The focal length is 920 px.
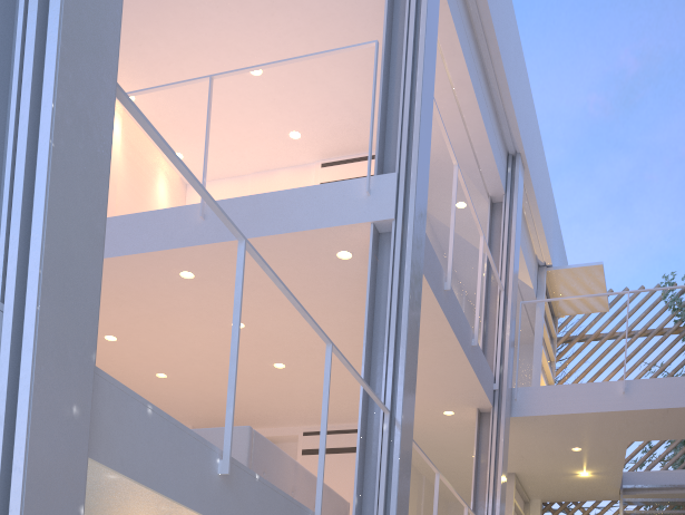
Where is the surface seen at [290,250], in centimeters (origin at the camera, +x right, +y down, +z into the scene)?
(-20, -2, 381)

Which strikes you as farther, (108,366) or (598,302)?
(598,302)

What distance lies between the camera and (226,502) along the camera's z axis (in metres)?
2.09

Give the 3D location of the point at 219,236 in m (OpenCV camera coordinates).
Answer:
(-0.46, -0.07, 3.80)

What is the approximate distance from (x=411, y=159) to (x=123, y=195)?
1941mm

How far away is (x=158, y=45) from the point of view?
4857 mm

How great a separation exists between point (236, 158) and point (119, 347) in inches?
51.1

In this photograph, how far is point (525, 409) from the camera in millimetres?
5210

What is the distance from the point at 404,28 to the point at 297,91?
1.23 metres

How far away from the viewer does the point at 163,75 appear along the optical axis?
5024mm

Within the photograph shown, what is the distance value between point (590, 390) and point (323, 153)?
1850 millimetres

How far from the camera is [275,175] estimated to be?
5.58 m

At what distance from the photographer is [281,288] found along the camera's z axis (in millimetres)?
2502

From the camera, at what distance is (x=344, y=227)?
3.65m

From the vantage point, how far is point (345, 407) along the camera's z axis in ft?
17.2

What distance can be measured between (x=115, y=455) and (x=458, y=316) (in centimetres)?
288

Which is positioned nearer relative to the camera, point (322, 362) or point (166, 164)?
point (322, 362)

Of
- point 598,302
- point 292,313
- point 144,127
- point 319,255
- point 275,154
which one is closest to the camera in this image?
point 144,127

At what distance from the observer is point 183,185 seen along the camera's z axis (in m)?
5.73

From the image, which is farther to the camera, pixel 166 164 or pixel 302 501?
pixel 166 164

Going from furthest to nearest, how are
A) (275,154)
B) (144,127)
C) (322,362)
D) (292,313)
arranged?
(275,154) → (322,362) → (292,313) → (144,127)

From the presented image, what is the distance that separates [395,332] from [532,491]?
11.7 ft

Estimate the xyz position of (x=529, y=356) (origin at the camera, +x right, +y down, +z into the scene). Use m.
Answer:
(1.39, 0.67, 7.24)
